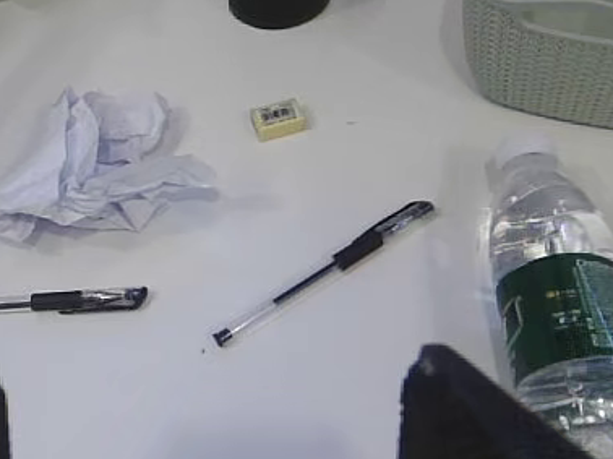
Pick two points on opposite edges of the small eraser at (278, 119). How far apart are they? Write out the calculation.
Real span ≈ 3.5 cm
Opposite edges: (254, 126), (306, 113)
Span in the image = √((306 - 254)² + (126 - 113)²) = 54 px
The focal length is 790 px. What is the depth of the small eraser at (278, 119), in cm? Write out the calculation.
Depth = focal length · real span / span in the image = 790 · 3.5 / 54 = 51.2 cm
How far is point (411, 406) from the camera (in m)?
0.112
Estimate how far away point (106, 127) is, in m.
0.519
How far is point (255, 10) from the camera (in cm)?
59.3
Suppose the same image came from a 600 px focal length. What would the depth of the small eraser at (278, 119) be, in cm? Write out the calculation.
Depth = focal length · real span / span in the image = 600 · 3.5 / 54 = 38.9 cm
